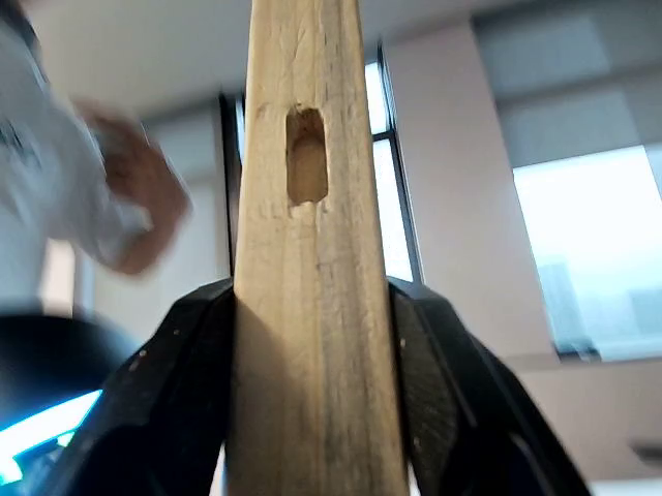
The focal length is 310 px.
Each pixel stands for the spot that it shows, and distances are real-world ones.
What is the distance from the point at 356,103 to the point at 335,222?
0.039 meters

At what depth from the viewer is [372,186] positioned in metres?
0.087

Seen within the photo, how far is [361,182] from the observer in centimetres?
8.7

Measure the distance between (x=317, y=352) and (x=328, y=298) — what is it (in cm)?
1.3

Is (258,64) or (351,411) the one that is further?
(258,64)

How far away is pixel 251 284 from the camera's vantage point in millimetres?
82

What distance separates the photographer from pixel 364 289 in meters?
0.078

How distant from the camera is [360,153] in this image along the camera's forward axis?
3.52 inches

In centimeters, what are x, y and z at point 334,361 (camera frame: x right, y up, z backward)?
(0.3, -2.2, -7.3)

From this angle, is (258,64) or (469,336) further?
(258,64)

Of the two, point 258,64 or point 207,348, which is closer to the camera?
point 207,348

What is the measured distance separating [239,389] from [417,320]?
0.144ft

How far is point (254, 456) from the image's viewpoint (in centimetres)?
6.9

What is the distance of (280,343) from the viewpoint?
0.076m

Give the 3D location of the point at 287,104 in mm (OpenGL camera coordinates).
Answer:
(-11, 50, -97)

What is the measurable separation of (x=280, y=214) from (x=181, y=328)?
39mm

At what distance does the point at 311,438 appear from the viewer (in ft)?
0.224

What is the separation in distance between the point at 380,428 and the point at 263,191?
0.221 ft

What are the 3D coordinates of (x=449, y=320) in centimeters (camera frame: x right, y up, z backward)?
(2.7, -1.1, -6.5)

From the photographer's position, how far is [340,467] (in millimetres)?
66

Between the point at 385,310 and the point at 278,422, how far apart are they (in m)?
0.035
